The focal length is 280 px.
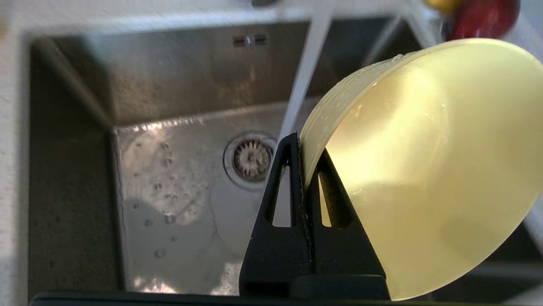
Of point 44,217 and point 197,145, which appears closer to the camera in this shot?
point 44,217

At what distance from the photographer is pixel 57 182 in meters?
0.279

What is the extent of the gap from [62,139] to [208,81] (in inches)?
8.19

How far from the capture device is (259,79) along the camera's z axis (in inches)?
18.06

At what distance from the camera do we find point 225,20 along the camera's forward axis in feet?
1.167

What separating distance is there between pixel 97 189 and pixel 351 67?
44.7 centimetres

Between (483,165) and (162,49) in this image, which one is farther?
(162,49)

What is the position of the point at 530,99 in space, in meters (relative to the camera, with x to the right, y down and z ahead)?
(0.115, -0.025, 0.119)

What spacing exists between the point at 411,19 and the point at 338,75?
13.8cm

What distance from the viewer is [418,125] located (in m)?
0.160

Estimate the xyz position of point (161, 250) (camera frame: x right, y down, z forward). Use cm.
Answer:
(-16.1, 13.8, 40.6)

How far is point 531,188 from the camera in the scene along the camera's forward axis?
12.9 centimetres

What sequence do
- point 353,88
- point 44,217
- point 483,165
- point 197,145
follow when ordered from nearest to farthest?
point 353,88 < point 483,165 < point 44,217 < point 197,145

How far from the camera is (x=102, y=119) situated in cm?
42.4

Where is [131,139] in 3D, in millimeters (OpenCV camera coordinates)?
(-234, -29, 461)

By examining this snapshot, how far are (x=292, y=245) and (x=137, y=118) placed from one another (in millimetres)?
447

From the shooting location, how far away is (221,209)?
1.470 ft

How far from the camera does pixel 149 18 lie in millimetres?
339

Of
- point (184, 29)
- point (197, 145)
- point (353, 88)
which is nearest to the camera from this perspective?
point (353, 88)

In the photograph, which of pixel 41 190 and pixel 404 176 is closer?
pixel 404 176

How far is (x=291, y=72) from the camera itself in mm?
462

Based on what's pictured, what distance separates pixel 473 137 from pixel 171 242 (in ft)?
1.301

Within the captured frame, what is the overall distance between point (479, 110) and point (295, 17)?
31.0 cm
